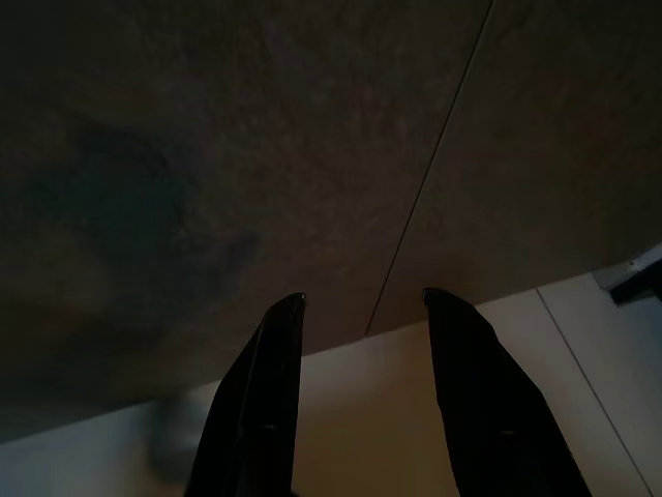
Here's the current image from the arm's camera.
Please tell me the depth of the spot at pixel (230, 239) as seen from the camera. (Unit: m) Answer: Maybe 0.304 m.
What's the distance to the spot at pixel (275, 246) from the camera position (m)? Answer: It's 0.334 m away.
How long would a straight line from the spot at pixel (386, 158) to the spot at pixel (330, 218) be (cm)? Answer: Around 7.1 cm.
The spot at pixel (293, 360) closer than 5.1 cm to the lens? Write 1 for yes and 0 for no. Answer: 0
